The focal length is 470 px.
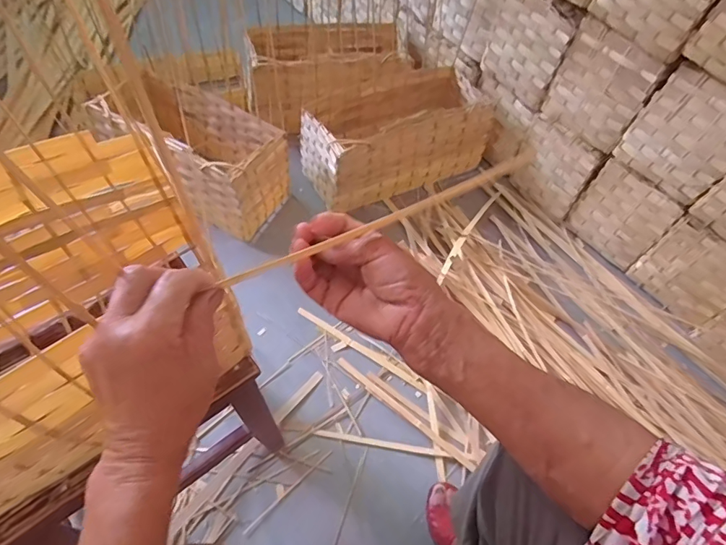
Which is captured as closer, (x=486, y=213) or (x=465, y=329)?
(x=465, y=329)

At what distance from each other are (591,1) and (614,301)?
60.9 cm

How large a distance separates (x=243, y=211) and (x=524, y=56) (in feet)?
2.321

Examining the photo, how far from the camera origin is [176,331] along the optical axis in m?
0.292

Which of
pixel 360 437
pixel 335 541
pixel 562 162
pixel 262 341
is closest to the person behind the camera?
pixel 335 541

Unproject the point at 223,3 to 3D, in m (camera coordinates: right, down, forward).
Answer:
(-0.611, -1.176, 2.022)

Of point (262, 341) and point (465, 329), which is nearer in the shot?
point (465, 329)

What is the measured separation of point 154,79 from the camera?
3.702 ft

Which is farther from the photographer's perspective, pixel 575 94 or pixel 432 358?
pixel 575 94

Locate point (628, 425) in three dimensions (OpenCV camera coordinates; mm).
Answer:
(183, 105, 326)

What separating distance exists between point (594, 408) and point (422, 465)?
572mm

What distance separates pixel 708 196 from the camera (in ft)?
2.855

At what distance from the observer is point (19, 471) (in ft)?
1.216

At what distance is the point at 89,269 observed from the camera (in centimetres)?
54.0

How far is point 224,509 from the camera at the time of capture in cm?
77.7

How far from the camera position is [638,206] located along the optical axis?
0.989m

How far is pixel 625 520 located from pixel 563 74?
36.92 inches

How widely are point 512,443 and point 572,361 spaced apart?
0.688 metres

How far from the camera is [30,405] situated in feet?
1.082

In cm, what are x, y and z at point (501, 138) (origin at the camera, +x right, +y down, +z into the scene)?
(36.2, -35.0, 122.7)

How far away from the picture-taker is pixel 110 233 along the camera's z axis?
1.745ft

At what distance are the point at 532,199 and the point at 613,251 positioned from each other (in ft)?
0.741

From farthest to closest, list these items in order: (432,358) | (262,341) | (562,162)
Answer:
(562,162)
(262,341)
(432,358)
